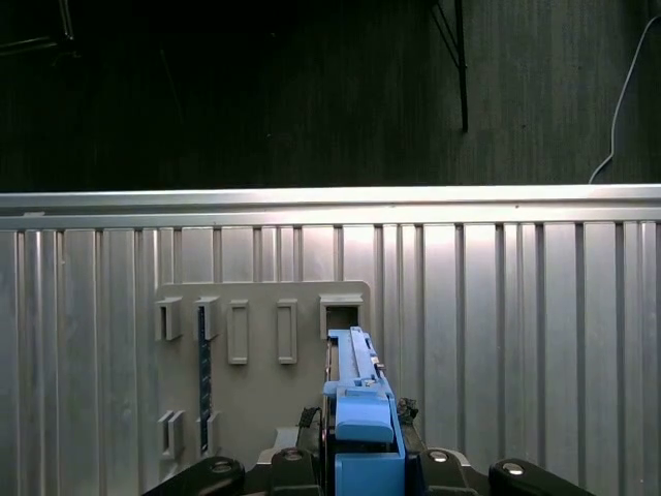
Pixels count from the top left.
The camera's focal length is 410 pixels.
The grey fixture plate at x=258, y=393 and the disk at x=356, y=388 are 273 mm apart.
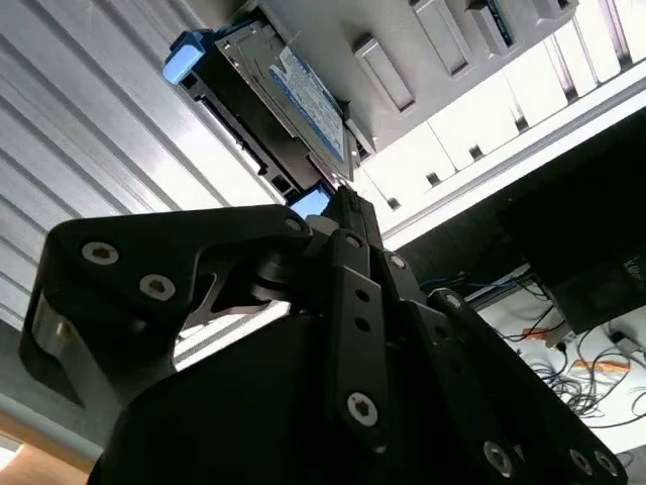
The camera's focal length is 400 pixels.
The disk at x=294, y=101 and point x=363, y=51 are 111 mm apart.
